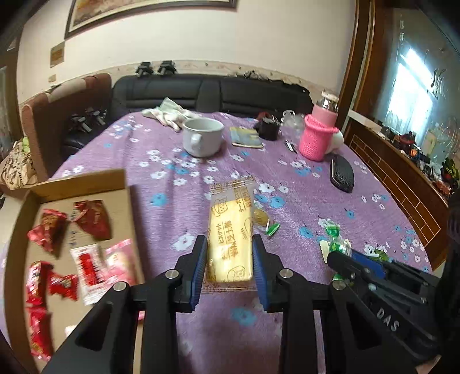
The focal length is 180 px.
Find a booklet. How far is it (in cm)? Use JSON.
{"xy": [246, 137], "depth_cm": 46.0}
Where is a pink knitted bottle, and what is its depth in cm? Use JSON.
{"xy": [318, 135], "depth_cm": 39.3}
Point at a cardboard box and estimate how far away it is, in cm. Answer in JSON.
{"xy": [83, 184], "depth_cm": 21.2}
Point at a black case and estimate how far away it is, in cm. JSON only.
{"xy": [341, 174], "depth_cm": 34.0}
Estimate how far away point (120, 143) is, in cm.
36.1
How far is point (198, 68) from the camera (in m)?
1.28
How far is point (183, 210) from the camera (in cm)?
24.3
